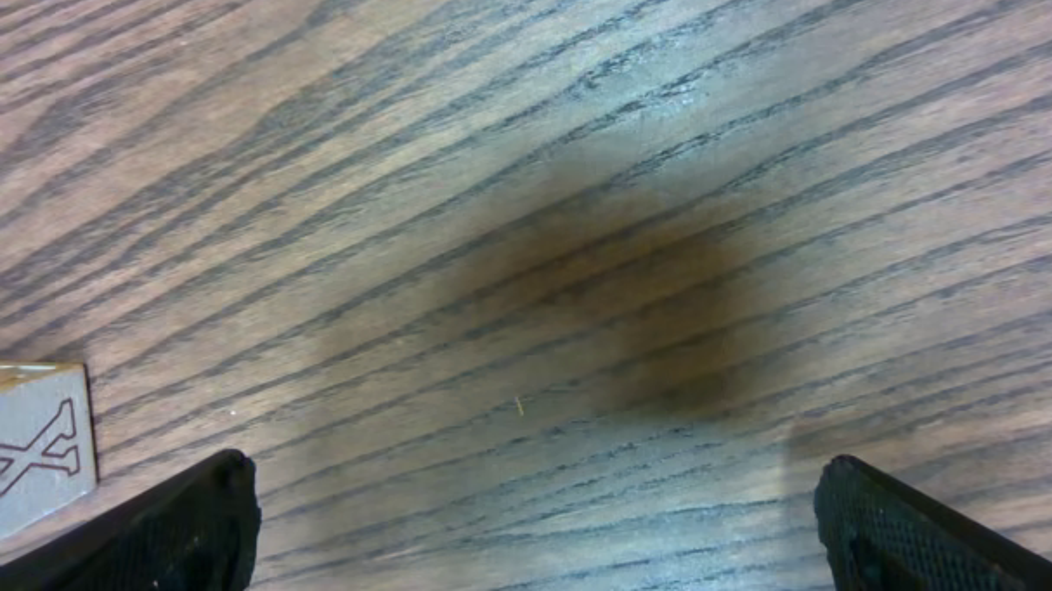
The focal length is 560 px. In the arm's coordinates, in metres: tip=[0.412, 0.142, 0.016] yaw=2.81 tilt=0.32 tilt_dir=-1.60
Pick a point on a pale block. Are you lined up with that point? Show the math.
Pale block: at (37, 439)
Spot straight below the gripper: (560, 429)
Gap right in the picture ≈ -0.111 m
Gap up in the picture ≈ -0.003 m
Picture right, in the arm's axes = (cos(yaw), sin(yaw)) = (cos(2.81), sin(2.81)) = (-0.946, 0.326)
Picture up, in the arm's axes = (-sin(yaw), cos(yaw)) = (-0.326, -0.946)
Move = gap right · picture right + gap up · picture up = -0.111 · (-0.946, 0.326) + (-0.003) · (-0.326, -0.946) = (0.106, -0.033) m
Goal = tip + move = (0.412, 0.142) + (0.106, -0.033) = (0.518, 0.109) m
Distance to move = √(0.106² + (-0.033)²) = 0.111 m
Lined up (within 0.02 m)? 0.111 ≥ 0.02, so no
